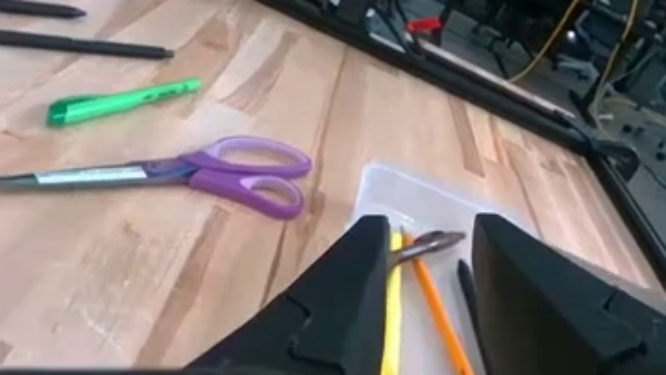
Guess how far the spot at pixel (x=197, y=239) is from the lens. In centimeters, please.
33.7 cm
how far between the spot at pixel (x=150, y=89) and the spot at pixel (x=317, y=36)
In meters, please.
0.316 m
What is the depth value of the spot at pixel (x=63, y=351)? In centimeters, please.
24.8 cm
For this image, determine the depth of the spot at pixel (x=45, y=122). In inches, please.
14.4 in
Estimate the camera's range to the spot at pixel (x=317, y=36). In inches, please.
27.9 in
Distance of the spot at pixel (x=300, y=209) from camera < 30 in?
Yep
